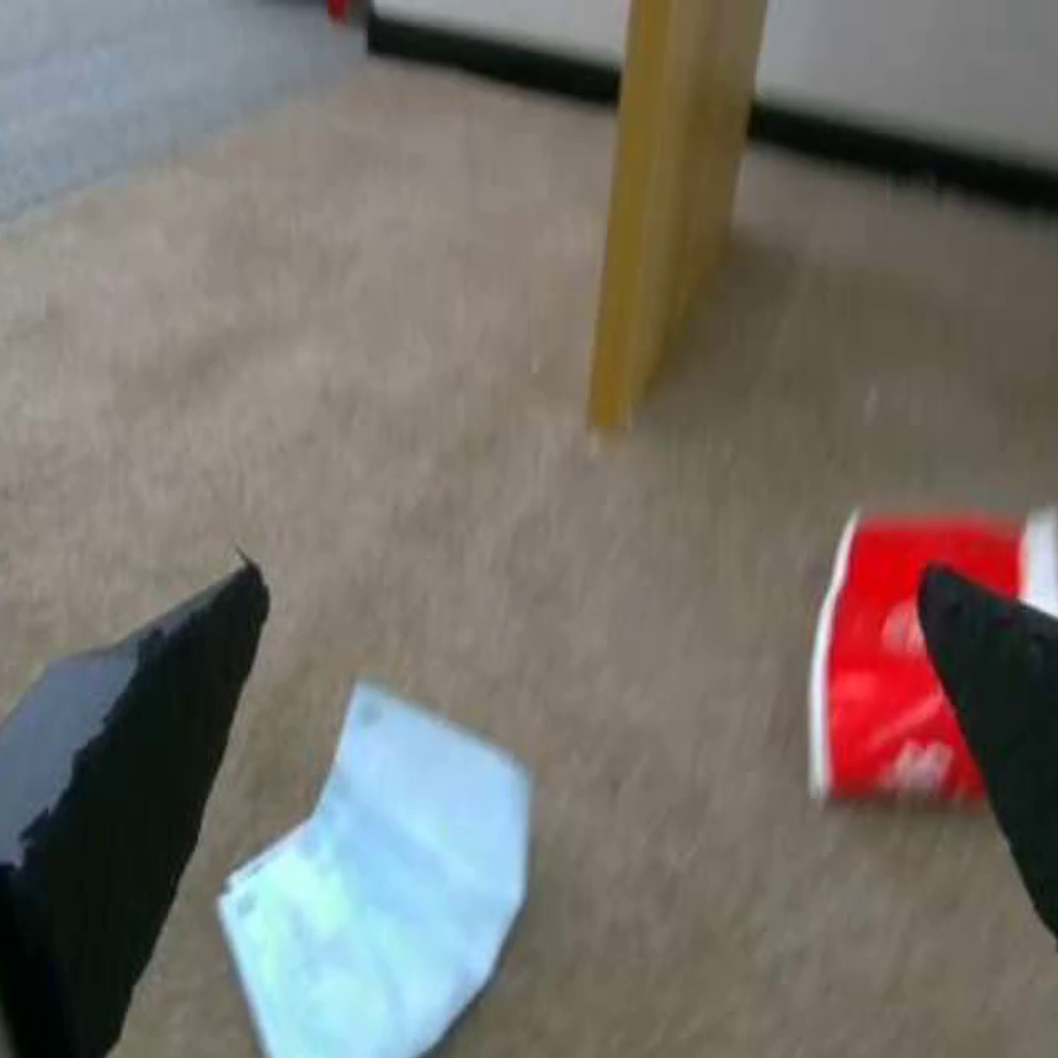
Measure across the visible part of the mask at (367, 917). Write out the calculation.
Real span ~ 8.9 cm
Edge pixels: (265, 850), (479, 991)
Apparent span = sqrt((479 - 265)**2 + (991 - 850)**2) = 256 px
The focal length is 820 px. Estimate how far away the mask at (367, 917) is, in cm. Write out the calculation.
Distance from the camera = focal length * real span / apparent span = 820 * 8.9 / 256 = 28.5 cm
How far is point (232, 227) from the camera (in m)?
0.671
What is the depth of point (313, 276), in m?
0.629
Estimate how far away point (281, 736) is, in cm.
35.6
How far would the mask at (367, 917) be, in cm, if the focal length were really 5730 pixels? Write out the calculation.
Distance from the camera = focal length * real span / apparent span = 5730 * 8.9 / 256 = 199.2 cm
